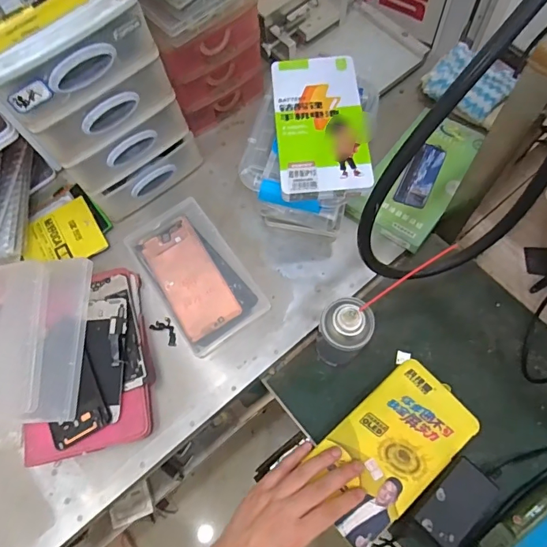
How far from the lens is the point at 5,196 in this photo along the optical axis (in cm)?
55.5

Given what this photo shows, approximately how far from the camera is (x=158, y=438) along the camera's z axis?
0.493 metres

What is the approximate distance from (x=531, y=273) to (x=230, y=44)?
477 millimetres

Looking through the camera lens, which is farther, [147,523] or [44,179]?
[147,523]

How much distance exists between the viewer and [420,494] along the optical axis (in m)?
0.459

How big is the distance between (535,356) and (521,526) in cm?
18.5

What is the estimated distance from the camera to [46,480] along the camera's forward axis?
485mm

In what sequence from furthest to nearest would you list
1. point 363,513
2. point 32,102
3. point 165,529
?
1. point 165,529
2. point 363,513
3. point 32,102

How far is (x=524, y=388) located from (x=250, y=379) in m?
0.322

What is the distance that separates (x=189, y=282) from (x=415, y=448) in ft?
1.051

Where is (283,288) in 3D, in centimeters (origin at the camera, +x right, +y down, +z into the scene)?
(1.2, 1.9, 54.3)

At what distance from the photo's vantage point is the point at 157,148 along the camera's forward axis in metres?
0.546

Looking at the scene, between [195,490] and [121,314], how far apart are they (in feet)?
2.802

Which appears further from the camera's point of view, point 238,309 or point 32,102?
point 238,309

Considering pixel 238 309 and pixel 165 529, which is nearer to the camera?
pixel 238 309

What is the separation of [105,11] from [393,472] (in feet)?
1.741

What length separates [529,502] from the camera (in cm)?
45.1

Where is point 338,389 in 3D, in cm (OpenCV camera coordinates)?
(7.9, 13.9, 52.6)

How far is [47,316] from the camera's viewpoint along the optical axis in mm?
506

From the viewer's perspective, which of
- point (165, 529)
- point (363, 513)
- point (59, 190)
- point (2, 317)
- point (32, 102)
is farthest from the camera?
point (165, 529)

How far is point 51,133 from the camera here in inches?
17.26

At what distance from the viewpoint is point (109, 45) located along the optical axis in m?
0.403

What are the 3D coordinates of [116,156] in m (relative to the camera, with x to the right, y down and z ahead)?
(-0.183, -0.137, 0.509)
